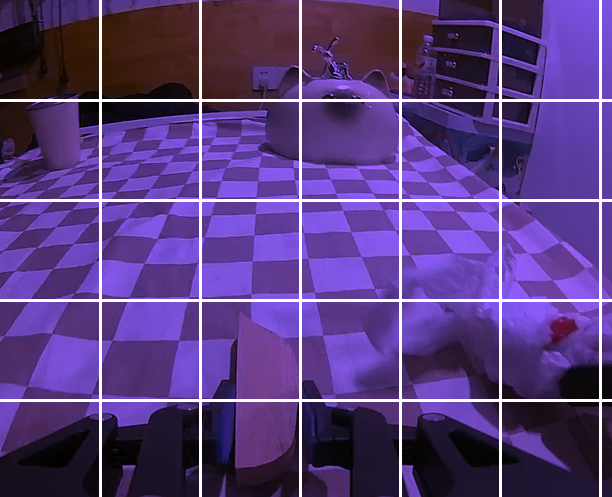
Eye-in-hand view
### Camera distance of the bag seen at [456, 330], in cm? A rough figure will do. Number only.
18

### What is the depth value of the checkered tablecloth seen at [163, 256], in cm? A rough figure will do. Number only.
28

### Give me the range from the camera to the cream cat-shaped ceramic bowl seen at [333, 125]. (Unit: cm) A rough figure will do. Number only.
46

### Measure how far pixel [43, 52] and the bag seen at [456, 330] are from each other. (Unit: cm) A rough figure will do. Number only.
161

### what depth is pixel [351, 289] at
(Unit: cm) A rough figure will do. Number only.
25

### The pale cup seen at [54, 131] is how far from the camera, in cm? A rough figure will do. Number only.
46

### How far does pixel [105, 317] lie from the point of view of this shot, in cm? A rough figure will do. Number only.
21

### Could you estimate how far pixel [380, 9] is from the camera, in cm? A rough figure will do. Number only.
131

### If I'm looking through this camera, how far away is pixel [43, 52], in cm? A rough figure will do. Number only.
112

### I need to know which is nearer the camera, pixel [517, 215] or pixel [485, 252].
pixel [485, 252]

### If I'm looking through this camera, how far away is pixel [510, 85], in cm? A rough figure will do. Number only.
95

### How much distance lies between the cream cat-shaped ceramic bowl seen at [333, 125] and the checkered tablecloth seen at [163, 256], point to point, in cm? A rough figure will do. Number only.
28

